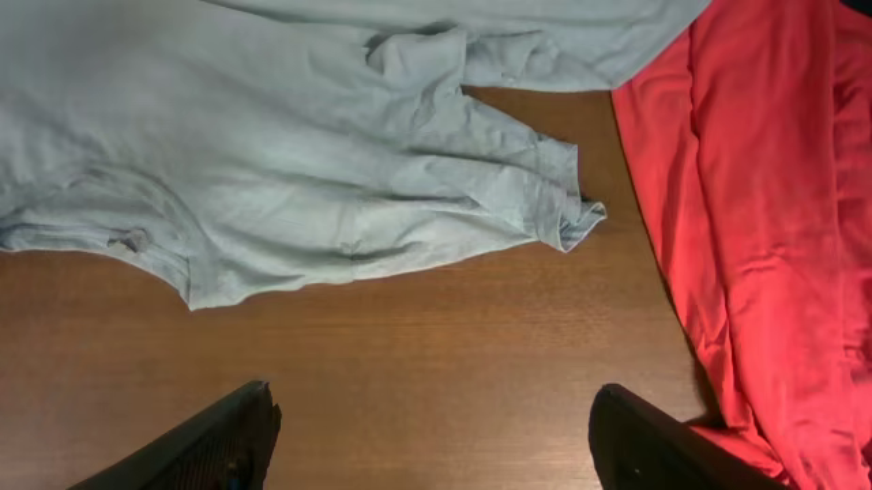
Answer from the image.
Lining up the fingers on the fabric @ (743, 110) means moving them 27 centimetres right and 2 centimetres up.
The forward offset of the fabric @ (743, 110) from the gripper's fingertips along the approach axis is 32 centimetres.
